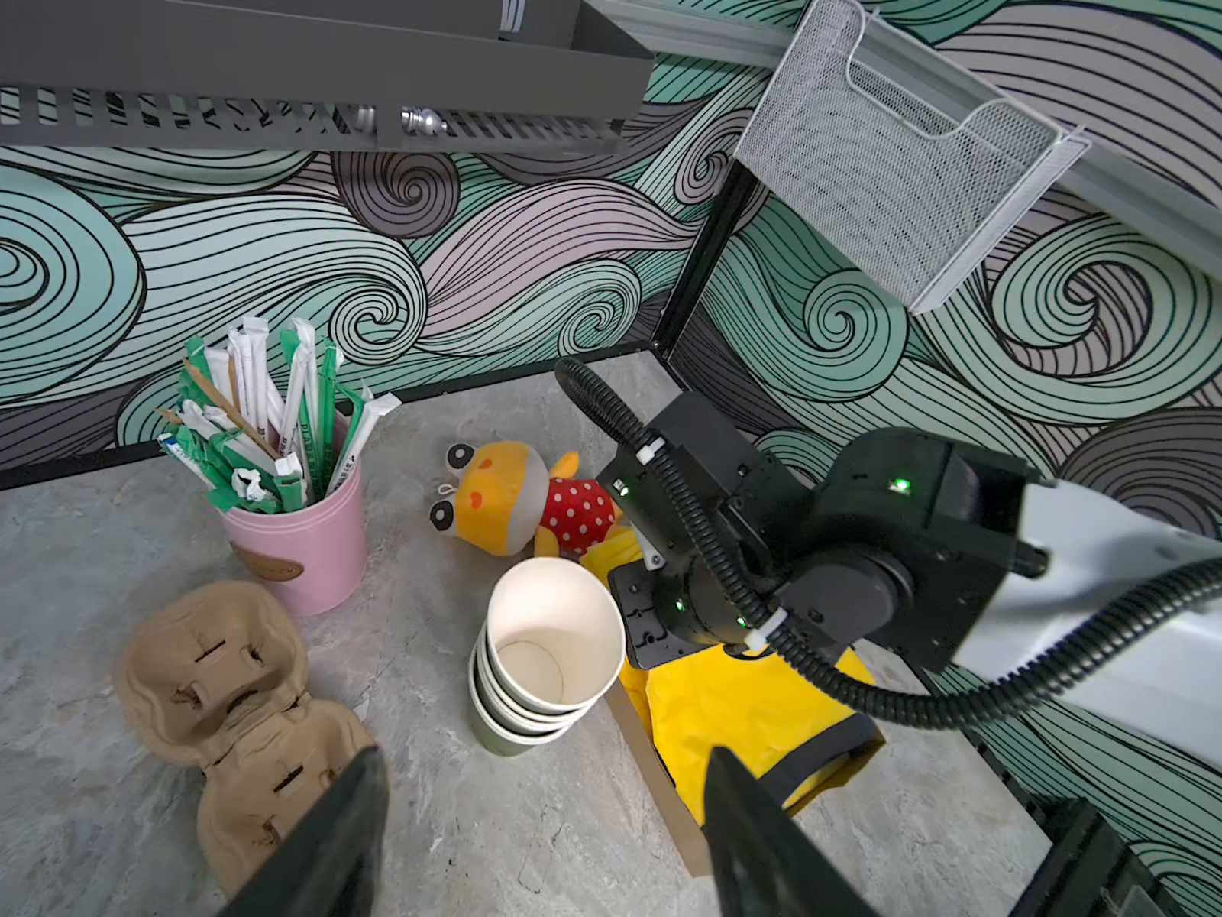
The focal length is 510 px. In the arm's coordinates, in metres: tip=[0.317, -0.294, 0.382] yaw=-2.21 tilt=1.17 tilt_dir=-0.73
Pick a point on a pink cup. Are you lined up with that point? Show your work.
Pink cup: at (304, 552)
Where the gripper would land if lowered vertically: (431, 894)
Offset right in the image ≈ -0.125 m
Offset up in the image ≈ 0.189 m
Image right, in the arm's axes = (cos(yaw), sin(yaw)) = (cos(-2.21), sin(-2.21)) = (-0.597, -0.803)
Image up, in the arm's axes = (-sin(yaw), cos(yaw)) = (0.803, -0.597)
Move = offset right · image right + offset up · image up = -0.125 · (-0.597, -0.803) + 0.189 · (0.803, -0.597) = (0.226, -0.012) m
Target = tip + move = (0.317, -0.294) + (0.226, -0.012) = (0.543, -0.306) m
Distance to move = √(0.226² + (-0.012)²) = 0.226 m
Lined up (within 0.02 m)? 0.226 ≥ 0.02, so no
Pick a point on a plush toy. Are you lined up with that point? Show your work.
Plush toy: at (512, 501)
Where the gripper would land if lowered vertically: (431, 894)
Offset right in the image ≈ 0.038 m
Offset up in the image ≈ 0.280 m
Image right, in the arm's axes = (cos(yaw), sin(yaw)) = (cos(-2.21), sin(-2.21)) = (-0.597, -0.803)
Image up, in the arm's axes = (-sin(yaw), cos(yaw)) = (0.803, -0.597)
Move = offset right · image right + offset up · image up = 0.038 · (-0.597, -0.803) + 0.280 · (0.803, -0.597) = (0.202, -0.198) m
Target = tip + move = (0.317, -0.294) + (0.202, -0.198) = (0.519, -0.492) m
Distance to move = √(0.202² + (-0.198)²) = 0.283 m
Lined up (within 0.02 m)? 0.283 ≥ 0.02, so no
